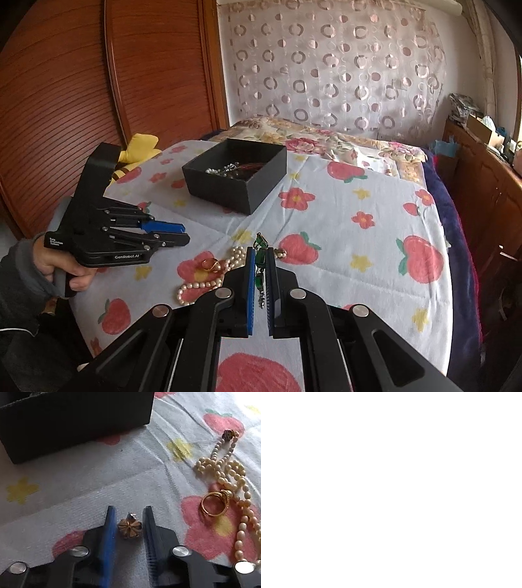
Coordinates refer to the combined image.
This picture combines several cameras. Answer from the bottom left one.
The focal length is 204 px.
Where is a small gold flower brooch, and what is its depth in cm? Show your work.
Position in the image: (130, 529)
Edge pixels: (124, 518), (137, 537)
Size in pixels = √((137 - 124)² + (537 - 518)²) = 23 px
Actual size ≈ 1.4 cm
Distance from the camera = focal length · actual size / size in pixels = 204 · 1.4 / 23 = 12.4 cm
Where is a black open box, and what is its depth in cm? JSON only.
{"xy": [71, 401], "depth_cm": 13.1}
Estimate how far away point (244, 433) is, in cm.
19.4
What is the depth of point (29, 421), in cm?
12.6
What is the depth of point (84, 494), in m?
0.139
